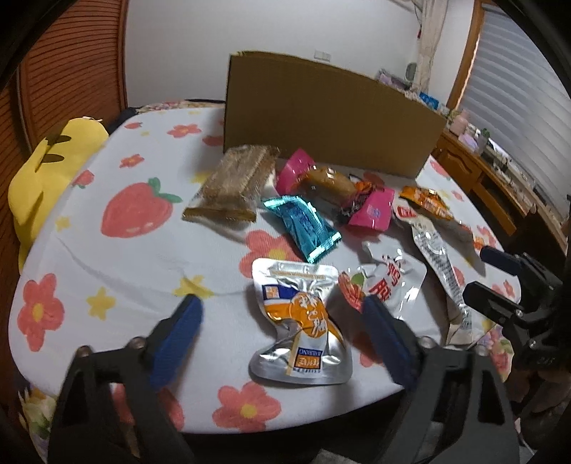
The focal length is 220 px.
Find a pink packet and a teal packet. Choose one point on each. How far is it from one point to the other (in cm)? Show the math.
Pink packet: at (375, 213), depth: about 17.8 cm
Teal packet: at (312, 234), depth: about 17.0 cm
Offset across the image: about 6.0 cm
Depth offset = 17.8 - 17.0 = 0.8 cm
Straight-line distance = sqrt(offset across the image^2 + depth offset^2) = sqrt(6.0^2 + 0.8^2) = 6.1 cm
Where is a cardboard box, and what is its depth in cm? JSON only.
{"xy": [286, 102], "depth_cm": 20.1}
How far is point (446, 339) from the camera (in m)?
0.13
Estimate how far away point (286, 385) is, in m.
0.10
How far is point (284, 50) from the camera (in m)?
1.46
